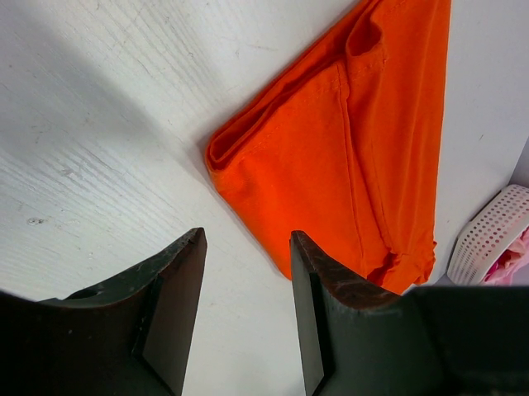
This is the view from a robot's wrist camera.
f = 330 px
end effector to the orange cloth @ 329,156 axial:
10.7 centimetres
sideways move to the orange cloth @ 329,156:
6.0 centimetres right
